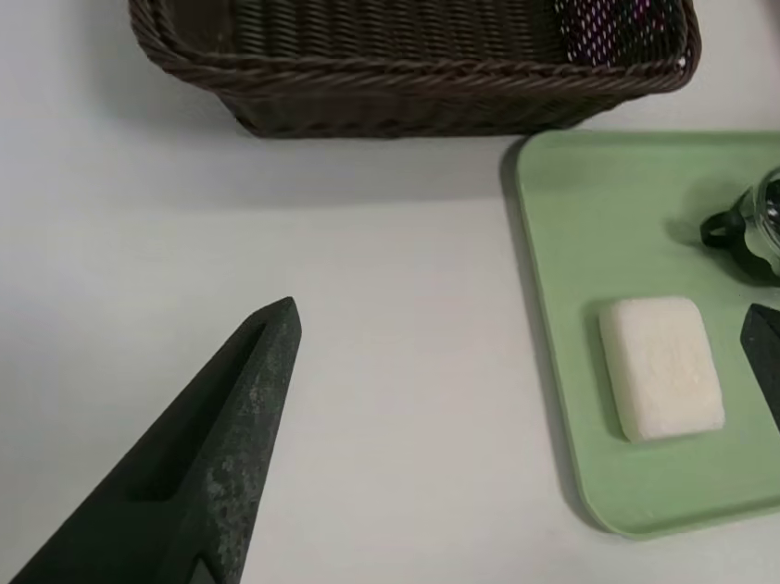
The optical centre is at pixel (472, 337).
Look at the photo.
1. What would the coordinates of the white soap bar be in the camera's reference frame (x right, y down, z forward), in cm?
(11.2, 2.4, 34.8)
